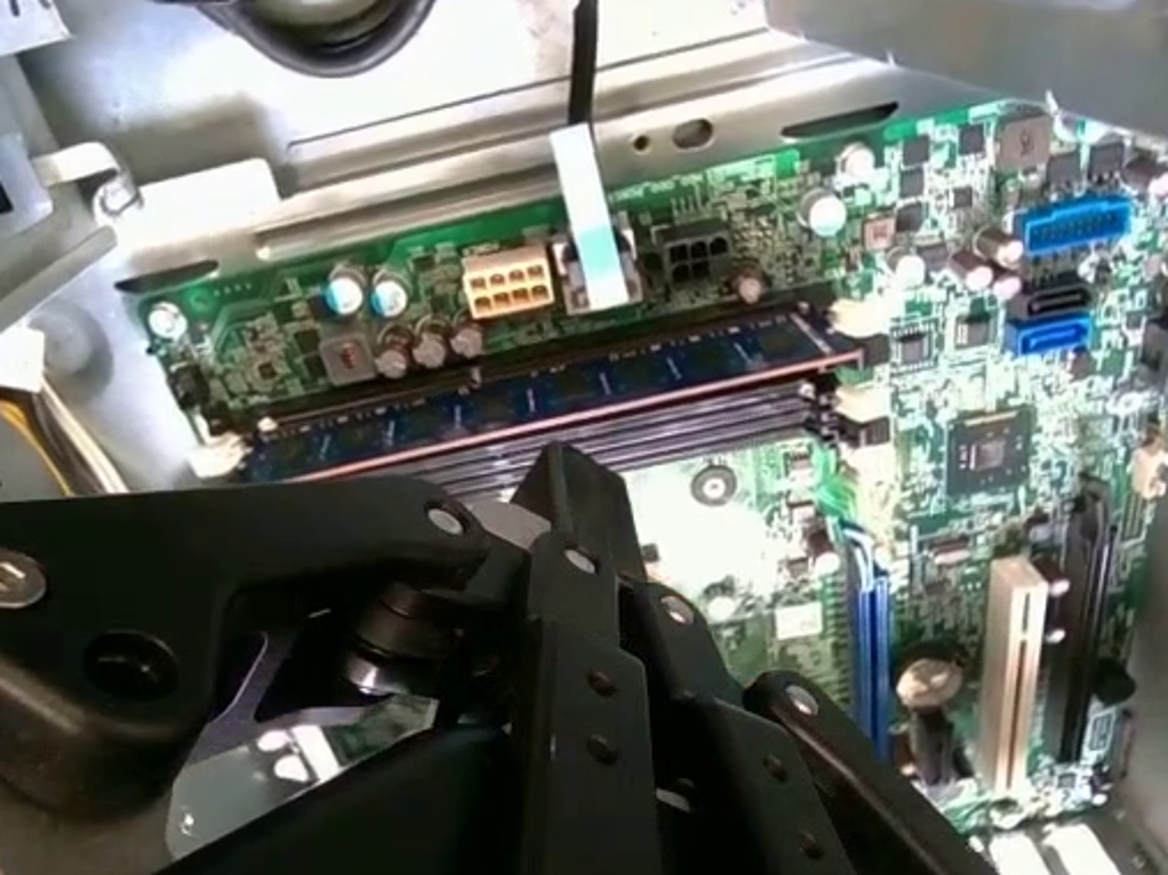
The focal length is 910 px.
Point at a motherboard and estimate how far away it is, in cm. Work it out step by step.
Location: (871, 507)
Opposite edges: (191, 282), (1154, 504)
Size in the image = √((1154 - 191)² + (504 - 282)²) = 988 px
Real size ≈ 25.5 cm
Distance = focal length × real size / size in the image = 910 × 25.5 / 988 = 23.5 cm
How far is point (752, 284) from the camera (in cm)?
19.7
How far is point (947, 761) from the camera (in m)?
0.287
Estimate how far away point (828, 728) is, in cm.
11.2
